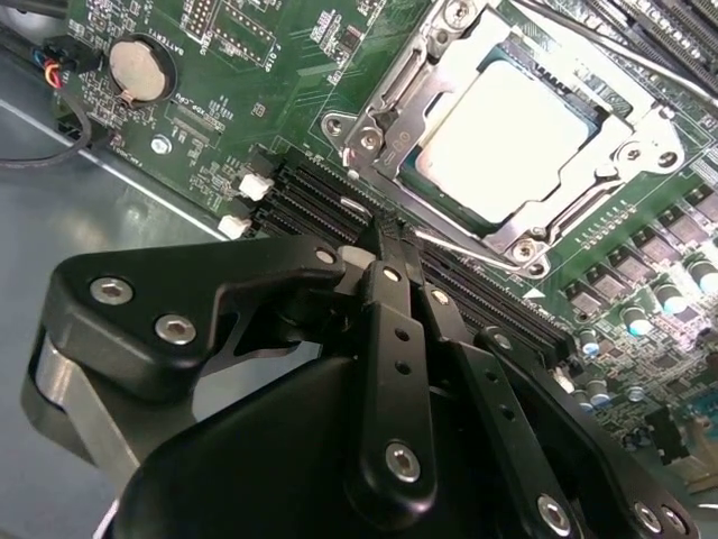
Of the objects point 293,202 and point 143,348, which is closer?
point 143,348

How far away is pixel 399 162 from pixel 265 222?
57 mm

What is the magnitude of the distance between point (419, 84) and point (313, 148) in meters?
0.045

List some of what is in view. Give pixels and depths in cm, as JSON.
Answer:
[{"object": "thin silvery lever", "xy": [466, 250], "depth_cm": 17.3}, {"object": "cpu", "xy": [505, 128], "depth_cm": 13.8}, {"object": "cover", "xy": [421, 84], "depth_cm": 13.6}]

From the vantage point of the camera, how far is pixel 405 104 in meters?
0.141

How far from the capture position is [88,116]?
15.5cm

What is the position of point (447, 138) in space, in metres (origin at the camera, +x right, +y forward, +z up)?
(0.029, 0.143, 0.041)

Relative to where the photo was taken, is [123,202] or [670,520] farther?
[123,202]

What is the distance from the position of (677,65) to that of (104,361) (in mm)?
159

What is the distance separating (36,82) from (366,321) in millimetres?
178

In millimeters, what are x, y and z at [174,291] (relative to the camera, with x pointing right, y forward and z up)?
(-31, 77, -4)

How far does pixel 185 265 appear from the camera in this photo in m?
0.084

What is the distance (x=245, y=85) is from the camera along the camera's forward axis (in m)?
0.153

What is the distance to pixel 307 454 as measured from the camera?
0.065 m

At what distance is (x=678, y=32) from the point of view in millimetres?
121

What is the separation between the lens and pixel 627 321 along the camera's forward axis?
0.173 metres

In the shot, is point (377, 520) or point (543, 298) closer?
point (377, 520)

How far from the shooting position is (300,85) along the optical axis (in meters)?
0.149
